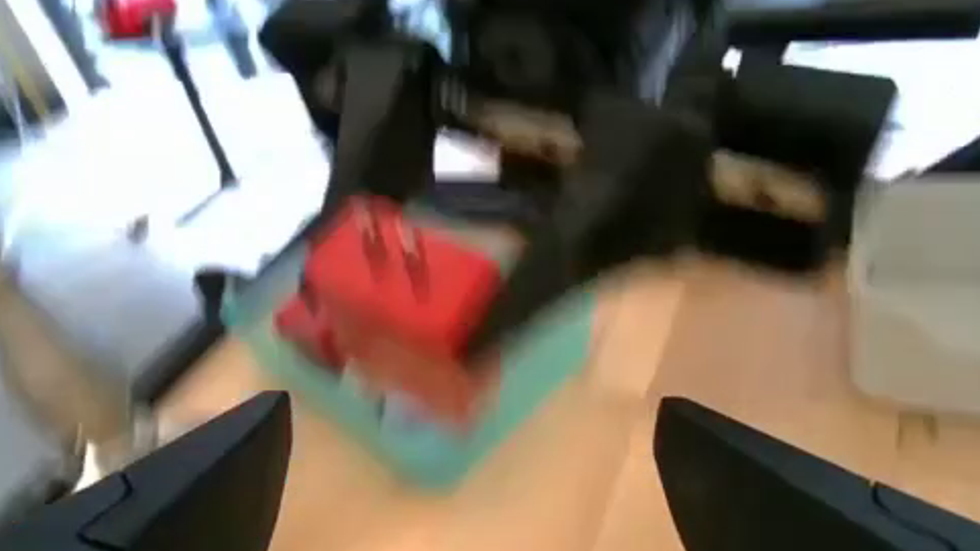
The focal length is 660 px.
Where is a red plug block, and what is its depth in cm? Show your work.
Location: (399, 281)
Edge pixels: (309, 258), (466, 336)
Span in pixels = √((466 - 309)² + (336 - 258)²) = 175 px
Real span ≈ 4.6 cm
Distance = focal length · real span / span in pixels = 660 · 4.6 / 175 = 17.3 cm
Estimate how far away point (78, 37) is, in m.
4.462
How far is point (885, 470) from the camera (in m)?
0.364
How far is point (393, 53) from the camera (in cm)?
19.7
